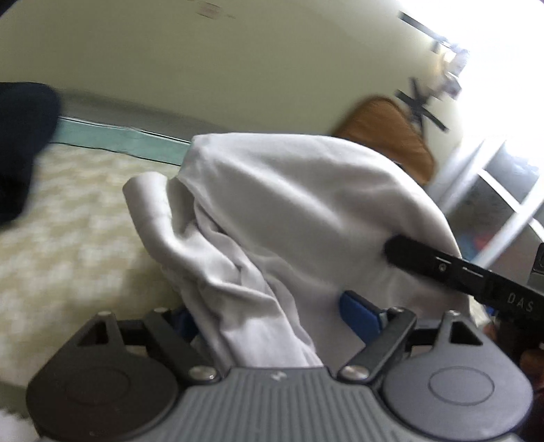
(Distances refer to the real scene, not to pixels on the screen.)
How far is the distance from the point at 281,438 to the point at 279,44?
480mm

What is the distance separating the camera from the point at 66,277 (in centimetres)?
13.6

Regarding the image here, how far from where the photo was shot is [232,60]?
0.38 meters

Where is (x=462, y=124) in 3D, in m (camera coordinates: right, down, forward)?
(0.545, -0.292, 0.567)

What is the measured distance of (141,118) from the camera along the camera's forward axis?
0.36 m

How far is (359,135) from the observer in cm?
51.5

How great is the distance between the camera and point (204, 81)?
0.39 m

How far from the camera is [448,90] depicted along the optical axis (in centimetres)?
42.5

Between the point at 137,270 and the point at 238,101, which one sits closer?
the point at 137,270

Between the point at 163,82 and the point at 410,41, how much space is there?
49.0cm

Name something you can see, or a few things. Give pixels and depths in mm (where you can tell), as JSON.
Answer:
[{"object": "white garment", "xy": [300, 205]}, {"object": "patterned bedsheet", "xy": [64, 223], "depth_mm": 165}]

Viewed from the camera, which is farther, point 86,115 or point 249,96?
point 249,96

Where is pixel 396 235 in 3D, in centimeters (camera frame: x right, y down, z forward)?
(8.4, 0.9, 16.2)

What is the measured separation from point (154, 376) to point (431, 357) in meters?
0.08

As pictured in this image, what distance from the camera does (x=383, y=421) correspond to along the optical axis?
0.04 metres

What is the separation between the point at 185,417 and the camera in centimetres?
4.2

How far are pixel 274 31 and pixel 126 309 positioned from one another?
0.44 metres

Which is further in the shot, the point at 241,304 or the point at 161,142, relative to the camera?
the point at 161,142
